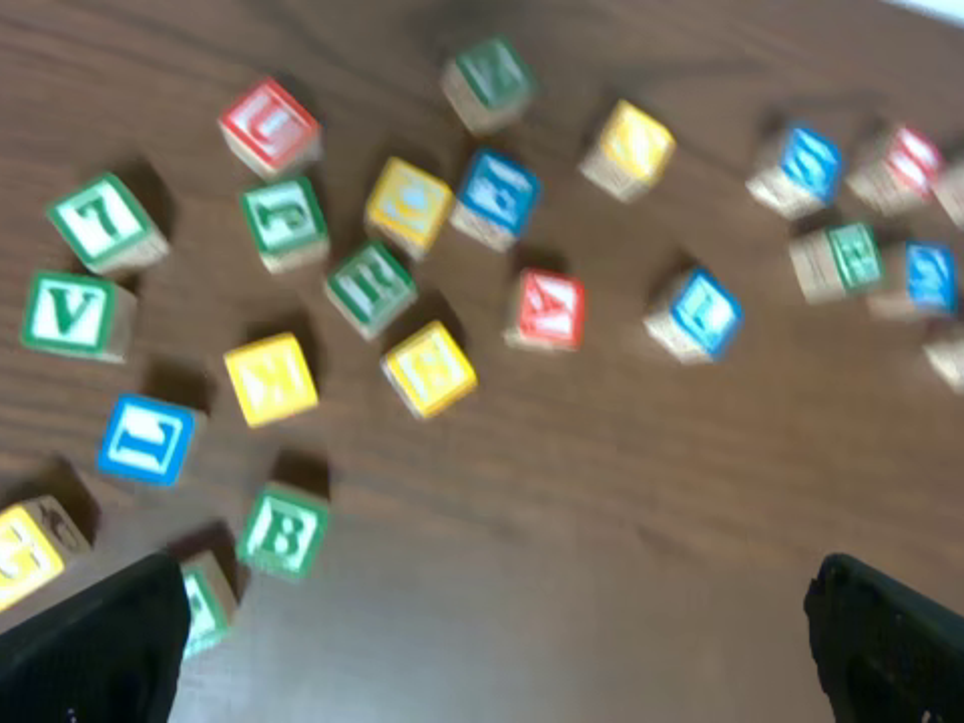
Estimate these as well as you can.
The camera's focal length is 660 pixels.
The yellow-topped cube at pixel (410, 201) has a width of three centimetres.
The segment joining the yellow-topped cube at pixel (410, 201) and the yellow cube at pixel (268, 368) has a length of ten centimetres.
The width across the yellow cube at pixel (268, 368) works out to three centimetres.
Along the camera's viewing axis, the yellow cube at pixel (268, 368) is twenty-seven centimetres out.
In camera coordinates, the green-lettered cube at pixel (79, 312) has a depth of twenty-six centimetres.
